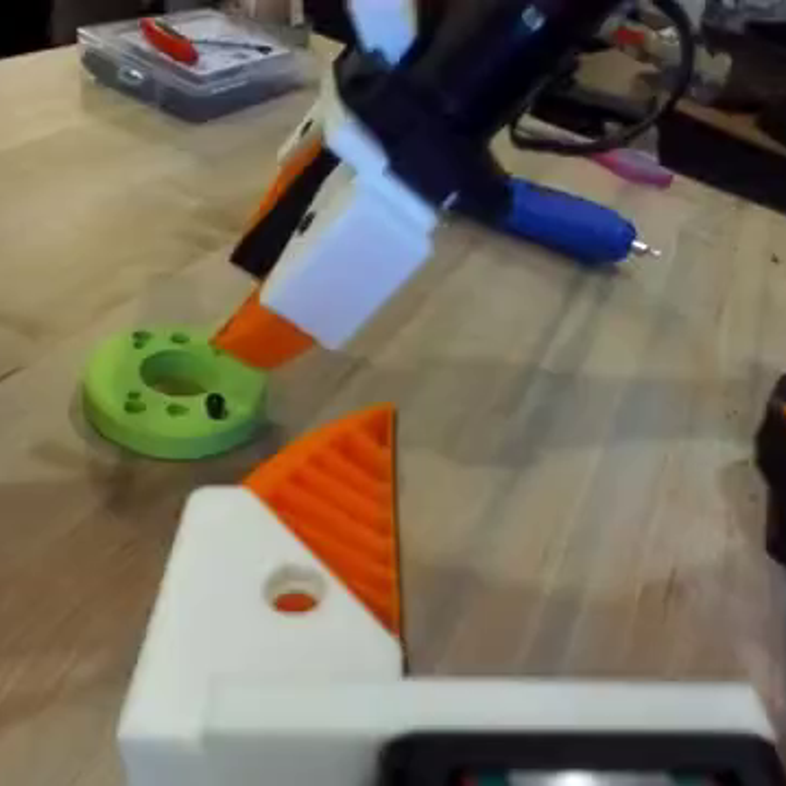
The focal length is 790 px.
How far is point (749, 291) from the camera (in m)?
0.700
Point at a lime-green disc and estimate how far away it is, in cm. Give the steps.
Location: (173, 396)
Edge pixels: (83, 385), (264, 400)
Size in pixels = √((264 − 83)² + (400 − 385)²) = 182 px
Real size ≈ 8.5 cm
Distance = focal length × real size ÷ size in pixels = 790 × 8.5 ÷ 182 = 36.9 cm
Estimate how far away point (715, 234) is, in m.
0.792
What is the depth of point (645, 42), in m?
1.808
